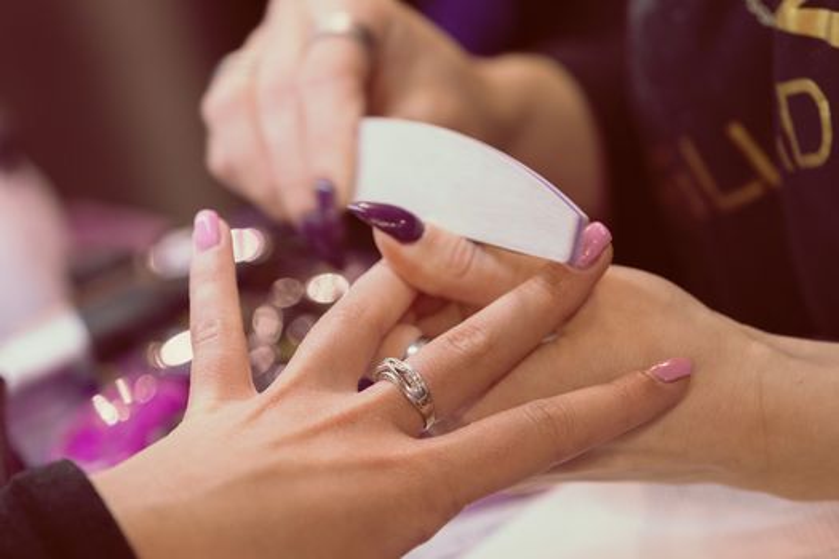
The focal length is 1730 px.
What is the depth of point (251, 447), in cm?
45.7
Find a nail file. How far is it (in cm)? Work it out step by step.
Pixel: (465, 189)
Edge pixels: (360, 144), (579, 235)
Size in pixels = √((579 − 360)² + (235 − 144)²) = 237 px
Real size ≈ 6.8 cm
Distance = focal length × real size / size in pixels = 1730 × 6.8 / 237 = 49.6 cm
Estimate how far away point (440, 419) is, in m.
0.485
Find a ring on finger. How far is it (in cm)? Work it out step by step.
Pixel: (408, 387)
Edge pixels: (384, 360), (435, 420)
Size in pixels = √((435 − 384)² + (420 − 360)²) = 79 px
Real size ≈ 2.2 cm
Distance = focal length × real size / size in pixels = 1730 × 2.2 / 79 = 48.2 cm
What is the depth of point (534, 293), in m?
0.492
